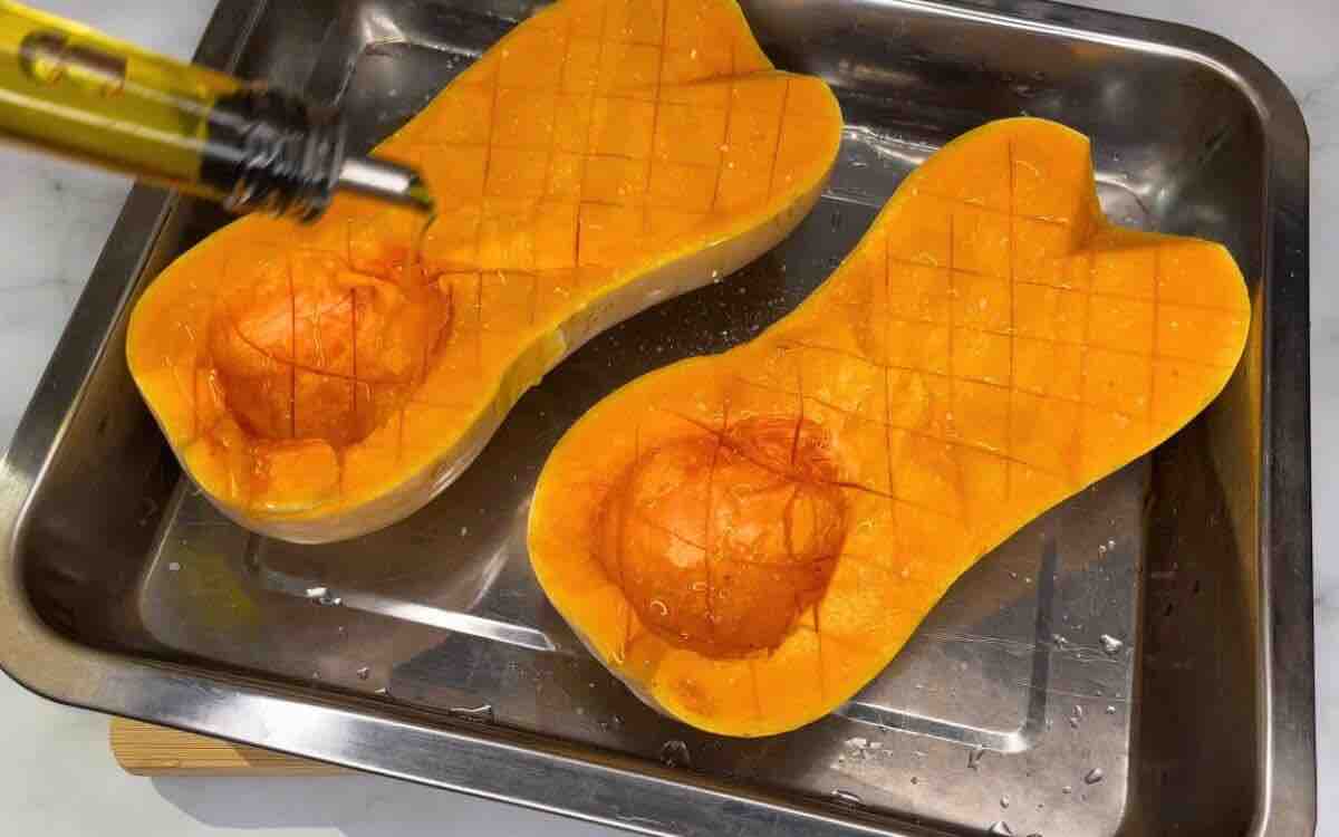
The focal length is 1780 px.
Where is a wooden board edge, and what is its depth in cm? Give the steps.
Position in the image: (200, 756)
Edge pixels: (108, 742), (349, 771)
Size in the image = sqrt((349 - 108)^2 + (771 - 742)^2) = 243 px
Physical size: about 7.5 cm
Distance from the camera = focal length * physical size / size in the image = 1780 * 7.5 / 243 = 54.9 cm
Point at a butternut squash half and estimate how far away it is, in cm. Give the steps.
Position in the image: (877, 435)
Edge pixels: (588, 644), (1204, 242)
Size in the image = sqrt((1204 - 588)^2 + (644 - 242)^2) = 736 px
Physical size: about 22.1 cm
Distance from the camera = focal length * physical size / size in the image = 1780 * 22.1 / 736 = 53.4 cm
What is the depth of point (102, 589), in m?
0.559
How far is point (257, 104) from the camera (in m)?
0.421
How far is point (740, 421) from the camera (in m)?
0.537
